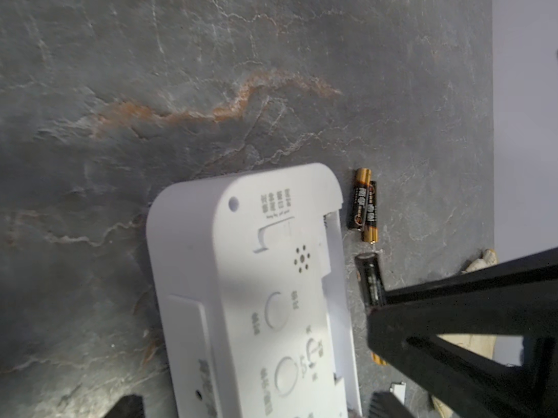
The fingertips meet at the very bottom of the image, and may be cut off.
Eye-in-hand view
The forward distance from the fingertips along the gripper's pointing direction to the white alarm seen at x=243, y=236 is 3 centimeters.
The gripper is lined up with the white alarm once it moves 0 centimeters to the left and 3 centimeters up.
